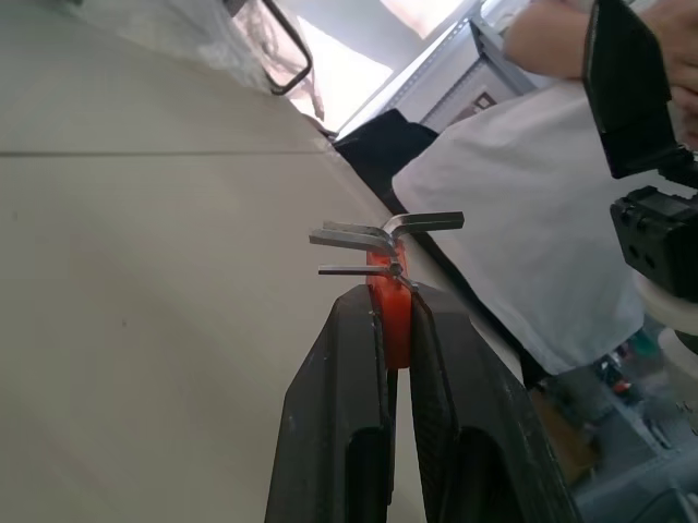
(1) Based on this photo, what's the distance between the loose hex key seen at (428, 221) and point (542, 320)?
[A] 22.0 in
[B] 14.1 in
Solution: [A]
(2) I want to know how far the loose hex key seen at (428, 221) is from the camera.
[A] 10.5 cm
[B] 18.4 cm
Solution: [A]
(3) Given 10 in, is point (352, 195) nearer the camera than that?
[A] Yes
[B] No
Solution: [B]
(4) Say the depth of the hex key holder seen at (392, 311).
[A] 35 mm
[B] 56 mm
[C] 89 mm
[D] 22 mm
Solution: [C]
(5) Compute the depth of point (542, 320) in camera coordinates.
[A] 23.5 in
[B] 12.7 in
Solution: [A]
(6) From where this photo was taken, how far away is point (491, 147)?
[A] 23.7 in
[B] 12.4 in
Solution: [A]
